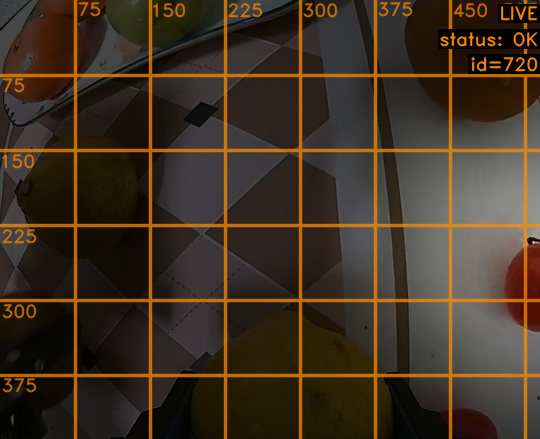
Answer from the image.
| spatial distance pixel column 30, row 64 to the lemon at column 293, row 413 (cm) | 23 |
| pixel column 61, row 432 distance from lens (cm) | 17 |
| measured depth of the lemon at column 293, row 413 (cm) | 7 |
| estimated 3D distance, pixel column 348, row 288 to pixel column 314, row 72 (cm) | 10 |
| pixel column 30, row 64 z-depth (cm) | 16 |
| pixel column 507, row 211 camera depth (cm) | 11 |
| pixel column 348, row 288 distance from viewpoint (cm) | 13 |
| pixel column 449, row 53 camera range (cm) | 9 |
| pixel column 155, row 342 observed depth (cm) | 15 |
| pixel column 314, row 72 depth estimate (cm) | 15 |
